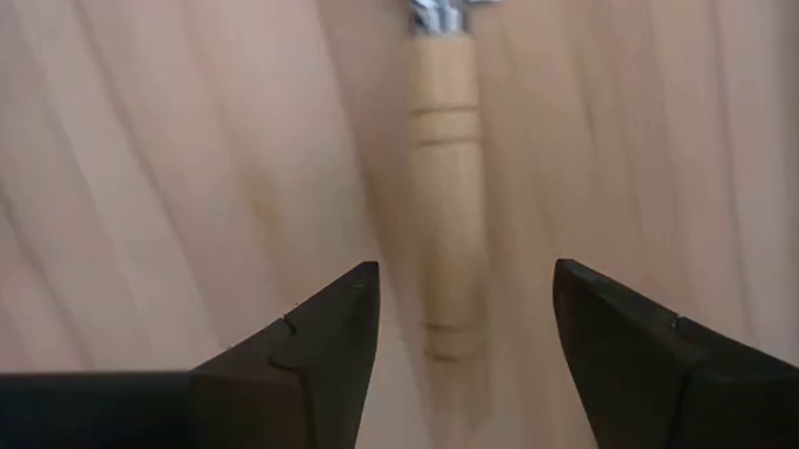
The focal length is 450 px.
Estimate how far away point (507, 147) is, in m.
0.119
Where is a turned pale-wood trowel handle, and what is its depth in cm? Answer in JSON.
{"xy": [445, 104], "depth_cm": 10.0}
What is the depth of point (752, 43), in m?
0.117
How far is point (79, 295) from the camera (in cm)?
12.0
